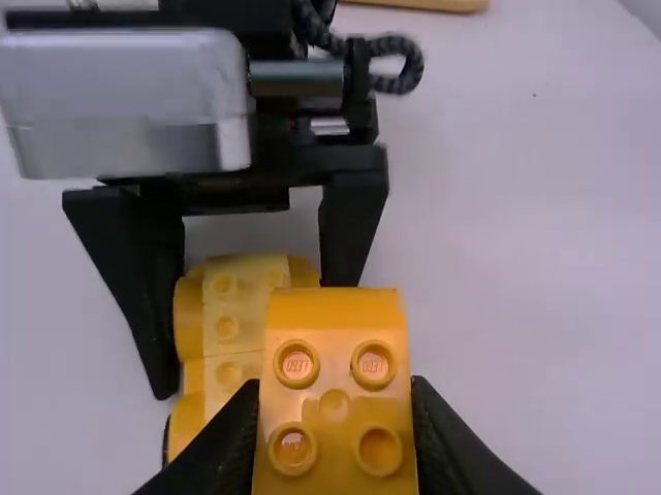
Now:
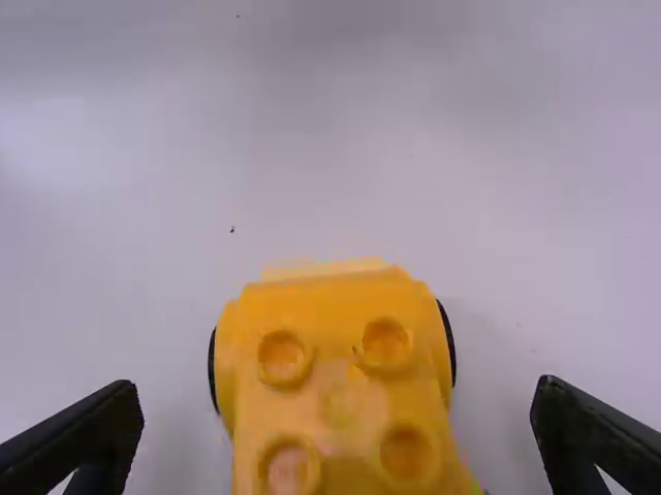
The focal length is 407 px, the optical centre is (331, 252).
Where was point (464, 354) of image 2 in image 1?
hidden
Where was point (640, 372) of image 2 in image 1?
[437, 341]
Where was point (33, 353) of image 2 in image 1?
[9, 300]
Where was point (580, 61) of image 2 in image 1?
[454, 124]
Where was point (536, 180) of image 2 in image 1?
[402, 210]
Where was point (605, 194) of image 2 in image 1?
[446, 224]
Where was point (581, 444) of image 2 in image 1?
on the gripper
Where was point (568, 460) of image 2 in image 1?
on the gripper
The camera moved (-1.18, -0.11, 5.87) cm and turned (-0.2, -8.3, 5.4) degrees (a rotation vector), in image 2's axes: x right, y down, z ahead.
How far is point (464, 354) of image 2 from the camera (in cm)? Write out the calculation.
In image 1: hidden, so can't triangulate
Depth ≈ 12.3 cm
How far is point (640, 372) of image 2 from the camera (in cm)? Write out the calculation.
In image 1: (437, 341)
Lens distortion: small
With the camera's turn undone = (437, 341) rotated by (0.2, 8.3, -5.4) degrees = (511, 330)
Shift in x = 511 - 640 = -129 px
Pixels from centre = 511 - 331 = 180 px
Depth = (focal length × move right - pixels from centre × move ahead) / shift = (407 × (-1.18) - 180 × 5.87) / (-129) = (-480.26 - 1056.6) / (-129) = -1536.86 / (-129) = 11.9 cm
